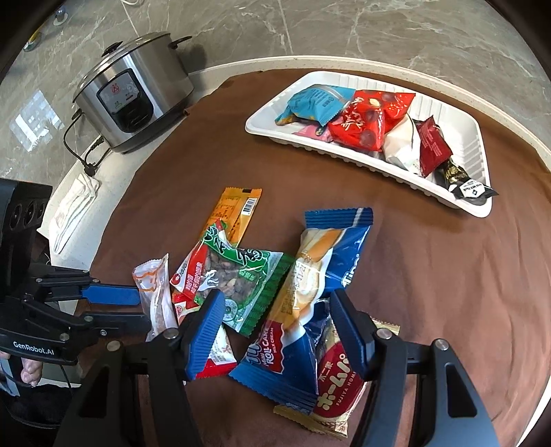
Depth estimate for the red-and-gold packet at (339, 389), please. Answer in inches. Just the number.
3.7
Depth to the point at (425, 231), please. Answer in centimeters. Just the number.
14.4
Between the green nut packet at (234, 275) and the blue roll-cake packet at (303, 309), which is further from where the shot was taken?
green nut packet
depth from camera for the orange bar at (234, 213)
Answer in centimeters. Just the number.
19.0
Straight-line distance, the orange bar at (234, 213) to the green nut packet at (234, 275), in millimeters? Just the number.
67
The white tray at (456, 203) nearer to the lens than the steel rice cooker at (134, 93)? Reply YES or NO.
YES
